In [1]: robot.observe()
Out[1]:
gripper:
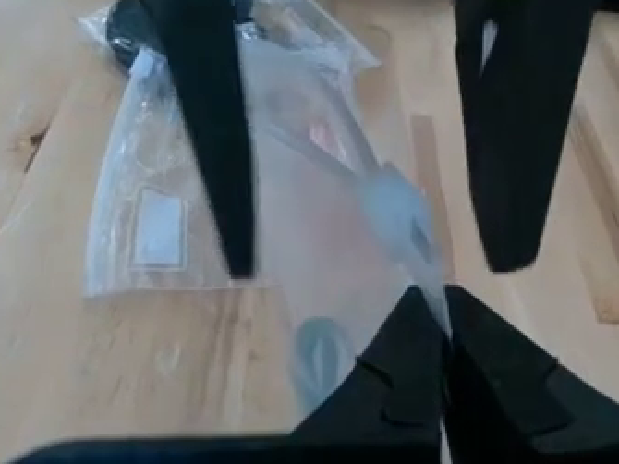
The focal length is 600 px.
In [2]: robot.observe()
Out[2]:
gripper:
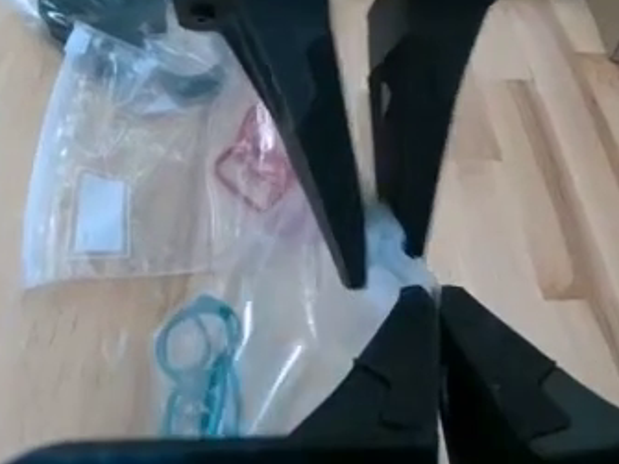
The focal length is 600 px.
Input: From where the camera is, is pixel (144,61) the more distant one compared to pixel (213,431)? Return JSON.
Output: {"value": true}
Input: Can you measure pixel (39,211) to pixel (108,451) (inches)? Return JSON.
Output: {"value_in": 12.0}
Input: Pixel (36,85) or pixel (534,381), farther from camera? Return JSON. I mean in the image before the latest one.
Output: {"value": "pixel (36,85)"}
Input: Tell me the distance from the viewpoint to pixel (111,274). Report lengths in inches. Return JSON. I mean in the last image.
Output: {"value_in": 11.8}
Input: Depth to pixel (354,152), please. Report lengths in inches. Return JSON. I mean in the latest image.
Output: {"value_in": 4.8}
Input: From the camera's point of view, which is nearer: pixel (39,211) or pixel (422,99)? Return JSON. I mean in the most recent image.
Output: {"value": "pixel (422,99)"}
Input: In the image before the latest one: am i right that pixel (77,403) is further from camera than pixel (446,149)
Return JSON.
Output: {"value": false}
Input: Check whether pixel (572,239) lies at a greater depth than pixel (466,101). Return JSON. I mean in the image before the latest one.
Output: {"value": true}
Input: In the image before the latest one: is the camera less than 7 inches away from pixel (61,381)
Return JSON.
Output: {"value": false}
